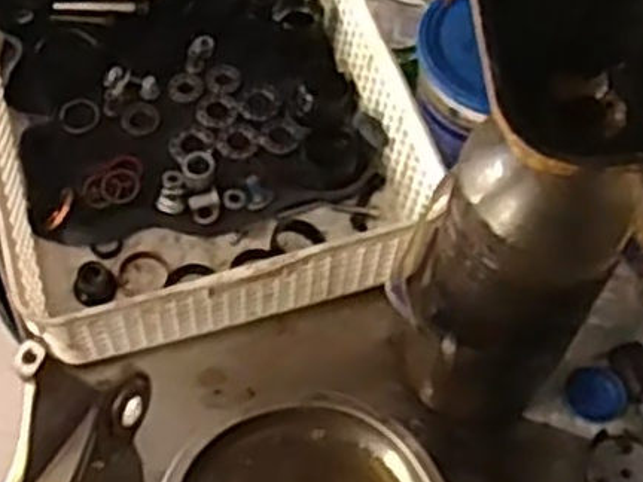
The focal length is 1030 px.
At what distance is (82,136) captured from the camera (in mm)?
659

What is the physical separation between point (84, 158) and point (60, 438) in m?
0.307

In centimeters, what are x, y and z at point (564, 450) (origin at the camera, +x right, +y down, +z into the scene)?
(13.3, 11.5, 60.3)

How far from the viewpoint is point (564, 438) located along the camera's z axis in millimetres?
605

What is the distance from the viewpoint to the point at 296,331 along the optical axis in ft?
2.073

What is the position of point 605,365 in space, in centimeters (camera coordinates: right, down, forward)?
(15.8, 6.9, 61.4)

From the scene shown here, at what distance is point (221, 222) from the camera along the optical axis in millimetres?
644

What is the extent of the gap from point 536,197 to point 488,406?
18.5 cm

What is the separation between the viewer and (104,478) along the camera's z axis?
41.4cm

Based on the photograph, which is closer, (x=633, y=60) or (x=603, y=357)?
(x=633, y=60)

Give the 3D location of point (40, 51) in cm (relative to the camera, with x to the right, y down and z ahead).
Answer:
(-19.3, -13.1, 68.6)

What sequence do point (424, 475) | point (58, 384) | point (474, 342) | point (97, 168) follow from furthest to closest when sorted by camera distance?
point (97, 168) → point (424, 475) → point (474, 342) → point (58, 384)

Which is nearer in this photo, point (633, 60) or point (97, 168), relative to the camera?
point (633, 60)

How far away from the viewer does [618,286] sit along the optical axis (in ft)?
2.112

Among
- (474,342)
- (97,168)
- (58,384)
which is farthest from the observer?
(97,168)

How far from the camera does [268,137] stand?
0.676m

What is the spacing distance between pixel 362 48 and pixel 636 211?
0.912 feet

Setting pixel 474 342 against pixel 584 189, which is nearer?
pixel 584 189

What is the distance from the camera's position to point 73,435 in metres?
0.380

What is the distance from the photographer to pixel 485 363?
1.726ft

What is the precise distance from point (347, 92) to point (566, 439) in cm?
24.6

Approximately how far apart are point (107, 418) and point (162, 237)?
0.836 ft
